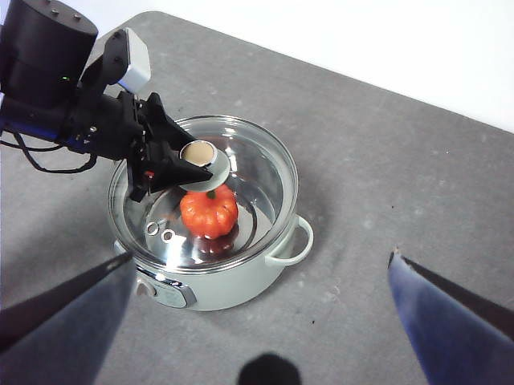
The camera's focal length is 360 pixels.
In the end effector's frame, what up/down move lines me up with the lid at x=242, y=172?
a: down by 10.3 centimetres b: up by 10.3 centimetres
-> a
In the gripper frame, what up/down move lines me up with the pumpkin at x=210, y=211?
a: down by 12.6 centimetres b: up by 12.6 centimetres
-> a
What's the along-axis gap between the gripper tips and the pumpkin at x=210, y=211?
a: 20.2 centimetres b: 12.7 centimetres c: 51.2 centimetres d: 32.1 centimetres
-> d
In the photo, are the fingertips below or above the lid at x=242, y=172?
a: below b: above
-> a
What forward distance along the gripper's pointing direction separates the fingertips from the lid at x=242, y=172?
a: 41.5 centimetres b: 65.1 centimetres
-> a
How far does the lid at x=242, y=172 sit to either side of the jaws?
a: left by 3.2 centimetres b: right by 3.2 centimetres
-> a
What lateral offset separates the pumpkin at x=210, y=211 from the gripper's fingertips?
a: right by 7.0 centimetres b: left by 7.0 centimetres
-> b
